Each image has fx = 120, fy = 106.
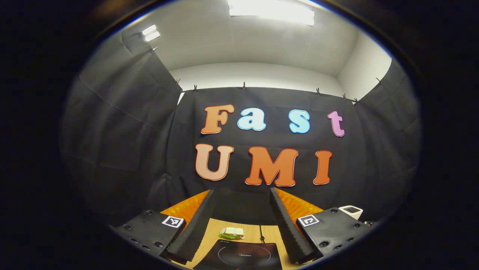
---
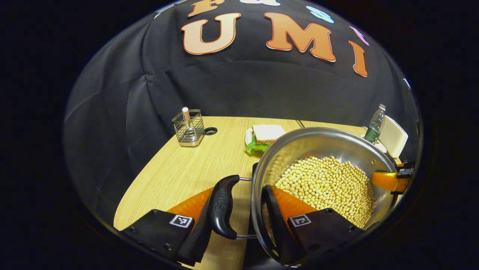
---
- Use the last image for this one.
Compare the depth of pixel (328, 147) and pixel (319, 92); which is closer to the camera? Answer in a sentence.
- Pixel (328, 147) and pixel (319, 92) differ in depth, and the closer of them is pixel (328, 147).
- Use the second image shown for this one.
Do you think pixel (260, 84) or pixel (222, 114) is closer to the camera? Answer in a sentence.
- The nearer to the camera, of pixel (260, 84) and pixel (222, 114), is pixel (260, 84).
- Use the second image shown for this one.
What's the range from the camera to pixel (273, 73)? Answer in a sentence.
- The distance from the camera to pixel (273, 73) is 43.7 cm.
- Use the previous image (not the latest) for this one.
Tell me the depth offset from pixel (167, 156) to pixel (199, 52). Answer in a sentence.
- How much farther pixel (199, 52) is than pixel (167, 156) from the camera: 90.0 cm.
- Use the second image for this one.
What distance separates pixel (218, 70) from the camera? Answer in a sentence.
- Along the camera's viewing axis, pixel (218, 70) is 48.3 cm out.
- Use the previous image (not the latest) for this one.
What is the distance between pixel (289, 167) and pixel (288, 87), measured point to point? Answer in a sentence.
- A straight line from pixel (289, 167) to pixel (288, 87) would be 159.6 cm long.
